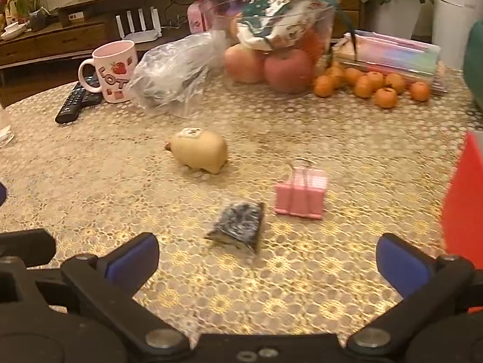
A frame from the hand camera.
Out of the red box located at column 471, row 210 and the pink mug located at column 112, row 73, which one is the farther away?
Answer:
That would be the pink mug.
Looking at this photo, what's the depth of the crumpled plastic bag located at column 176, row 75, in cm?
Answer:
Approximately 52.3cm.
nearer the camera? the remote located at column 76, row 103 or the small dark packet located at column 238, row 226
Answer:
It's the small dark packet.
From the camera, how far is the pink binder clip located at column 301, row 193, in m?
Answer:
Approximately 0.350m.
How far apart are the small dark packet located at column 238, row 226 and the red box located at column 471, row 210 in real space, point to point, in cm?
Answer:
My estimate is 21.2cm.
